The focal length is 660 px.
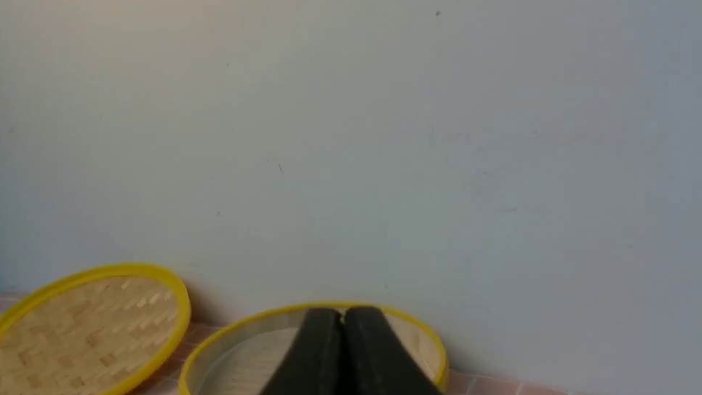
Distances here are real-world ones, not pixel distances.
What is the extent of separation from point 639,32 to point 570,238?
0.163 m

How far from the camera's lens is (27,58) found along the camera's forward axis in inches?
26.58

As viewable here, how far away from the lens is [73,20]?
0.636 m

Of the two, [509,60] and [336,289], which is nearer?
[509,60]

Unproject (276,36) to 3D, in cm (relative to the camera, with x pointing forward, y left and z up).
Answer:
(56.5, 6.4, 14.0)

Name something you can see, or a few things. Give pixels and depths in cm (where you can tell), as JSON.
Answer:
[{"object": "steamer basket", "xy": [425, 342]}, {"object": "pale wall", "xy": [352, 94], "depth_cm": 55.7}]

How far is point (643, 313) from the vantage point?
532mm

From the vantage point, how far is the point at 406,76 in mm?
535

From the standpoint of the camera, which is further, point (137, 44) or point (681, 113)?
point (137, 44)

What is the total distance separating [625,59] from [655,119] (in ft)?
0.159

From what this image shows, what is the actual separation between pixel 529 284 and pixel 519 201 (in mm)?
74

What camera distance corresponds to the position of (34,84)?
2.246 feet

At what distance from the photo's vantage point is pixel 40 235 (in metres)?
0.761

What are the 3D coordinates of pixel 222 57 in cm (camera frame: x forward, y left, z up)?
(59.2, 11.7, 12.7)

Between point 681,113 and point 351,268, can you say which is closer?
point 681,113

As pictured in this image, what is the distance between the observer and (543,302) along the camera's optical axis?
22.02 inches

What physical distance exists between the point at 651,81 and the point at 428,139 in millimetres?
166

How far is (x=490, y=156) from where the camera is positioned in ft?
1.743
